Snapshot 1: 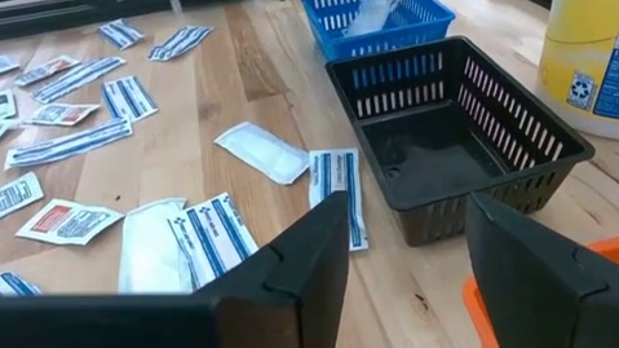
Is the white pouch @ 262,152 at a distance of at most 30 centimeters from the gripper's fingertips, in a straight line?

yes

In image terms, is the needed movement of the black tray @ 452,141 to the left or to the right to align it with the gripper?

left

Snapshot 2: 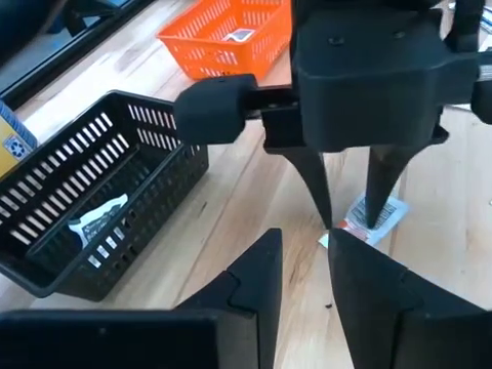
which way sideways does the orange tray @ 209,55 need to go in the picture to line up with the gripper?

right

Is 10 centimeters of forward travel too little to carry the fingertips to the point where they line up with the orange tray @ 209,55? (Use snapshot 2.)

yes

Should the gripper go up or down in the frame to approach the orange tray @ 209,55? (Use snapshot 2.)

up

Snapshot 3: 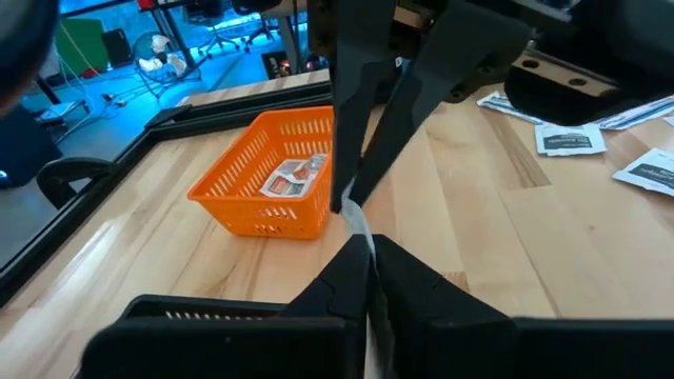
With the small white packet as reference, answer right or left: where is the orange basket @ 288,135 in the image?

left

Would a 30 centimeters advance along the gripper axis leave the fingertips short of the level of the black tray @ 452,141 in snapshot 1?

no

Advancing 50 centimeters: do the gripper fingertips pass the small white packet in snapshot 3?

yes

